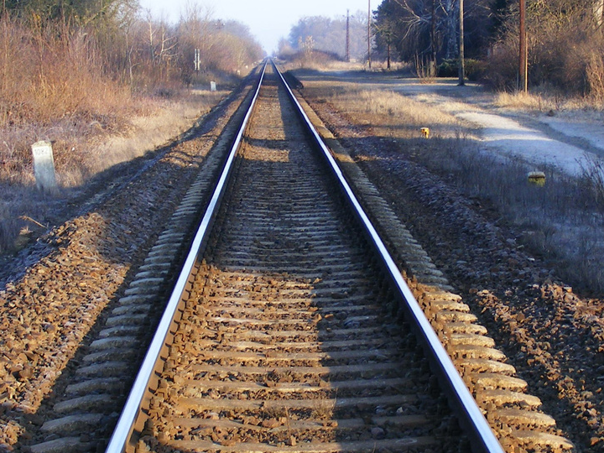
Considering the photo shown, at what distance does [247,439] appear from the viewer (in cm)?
519

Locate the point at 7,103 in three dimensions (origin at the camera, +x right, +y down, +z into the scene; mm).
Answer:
(-6920, -2889, 24315)

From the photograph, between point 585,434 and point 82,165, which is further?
point 82,165

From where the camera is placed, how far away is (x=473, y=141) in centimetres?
2211

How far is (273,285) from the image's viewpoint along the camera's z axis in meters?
8.66

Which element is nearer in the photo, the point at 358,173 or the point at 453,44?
the point at 358,173

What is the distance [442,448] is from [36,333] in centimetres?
338

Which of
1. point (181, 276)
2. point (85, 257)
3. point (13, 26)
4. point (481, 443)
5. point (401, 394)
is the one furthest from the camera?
point (13, 26)

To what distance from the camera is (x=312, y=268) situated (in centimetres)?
937

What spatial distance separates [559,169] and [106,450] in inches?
542

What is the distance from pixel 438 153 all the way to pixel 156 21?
162 feet

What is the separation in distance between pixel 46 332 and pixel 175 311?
3.03 ft

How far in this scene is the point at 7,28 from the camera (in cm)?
2536

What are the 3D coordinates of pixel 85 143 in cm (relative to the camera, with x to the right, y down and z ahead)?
(-440, -169, 2105)

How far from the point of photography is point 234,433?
5279 mm

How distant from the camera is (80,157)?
1887 cm

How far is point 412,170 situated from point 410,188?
80.8 inches

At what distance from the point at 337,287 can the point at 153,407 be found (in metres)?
3.24

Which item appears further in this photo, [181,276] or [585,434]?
[181,276]

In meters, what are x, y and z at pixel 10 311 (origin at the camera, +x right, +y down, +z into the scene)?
(-2.17, 0.63, 7.74)

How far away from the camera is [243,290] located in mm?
8447

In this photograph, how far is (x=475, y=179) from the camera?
15389mm

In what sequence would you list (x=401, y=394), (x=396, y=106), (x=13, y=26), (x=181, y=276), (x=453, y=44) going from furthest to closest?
(x=453, y=44) → (x=396, y=106) → (x=13, y=26) → (x=181, y=276) → (x=401, y=394)
